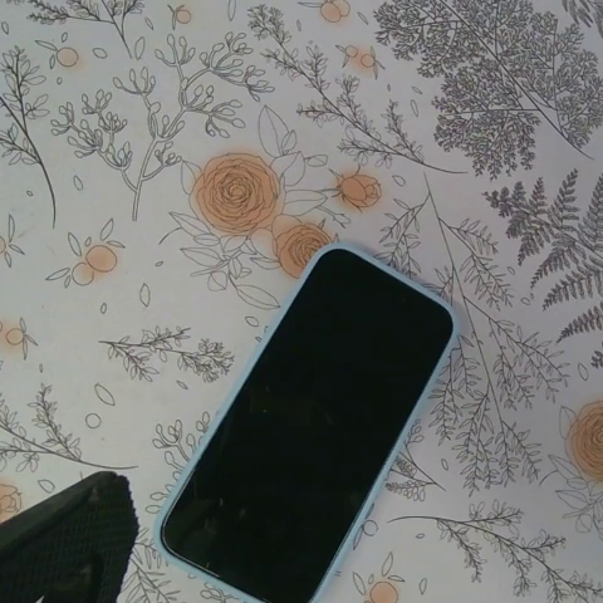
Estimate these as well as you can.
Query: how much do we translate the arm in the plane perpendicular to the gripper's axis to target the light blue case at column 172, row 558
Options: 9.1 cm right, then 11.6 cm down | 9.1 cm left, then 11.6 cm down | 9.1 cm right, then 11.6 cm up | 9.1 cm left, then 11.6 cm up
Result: 9.1 cm left, then 11.6 cm down
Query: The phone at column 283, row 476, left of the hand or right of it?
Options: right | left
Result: left
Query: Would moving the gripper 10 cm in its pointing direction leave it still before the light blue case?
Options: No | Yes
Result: No
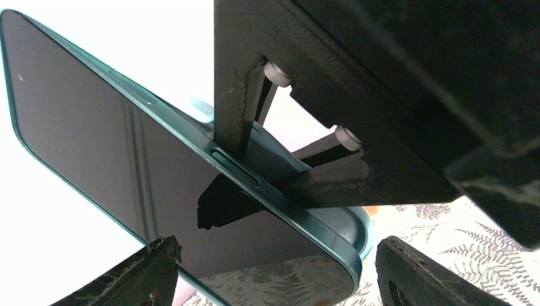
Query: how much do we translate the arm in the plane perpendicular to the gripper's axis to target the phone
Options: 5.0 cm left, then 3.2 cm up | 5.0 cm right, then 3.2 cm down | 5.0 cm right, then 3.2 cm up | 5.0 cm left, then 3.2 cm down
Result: 5.0 cm left, then 3.2 cm up
